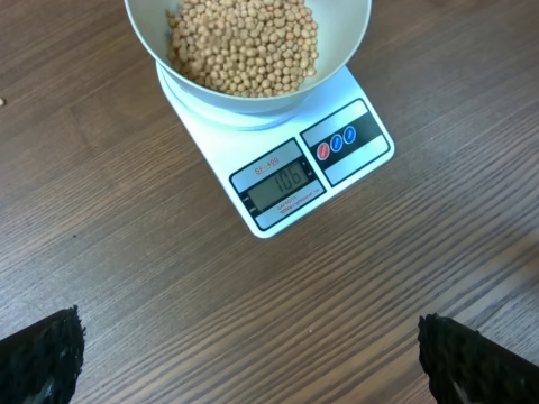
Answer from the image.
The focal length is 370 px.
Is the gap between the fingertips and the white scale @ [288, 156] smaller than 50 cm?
yes

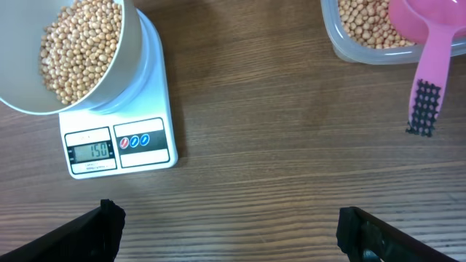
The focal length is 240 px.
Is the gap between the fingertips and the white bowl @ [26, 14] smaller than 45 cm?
yes

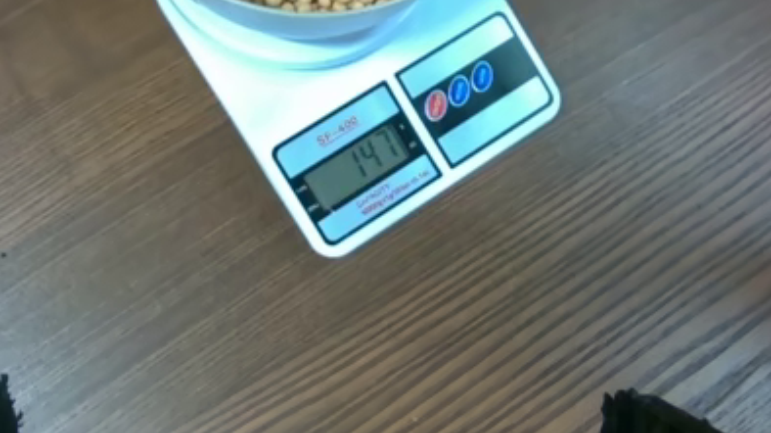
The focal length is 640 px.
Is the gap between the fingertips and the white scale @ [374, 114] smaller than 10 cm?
no

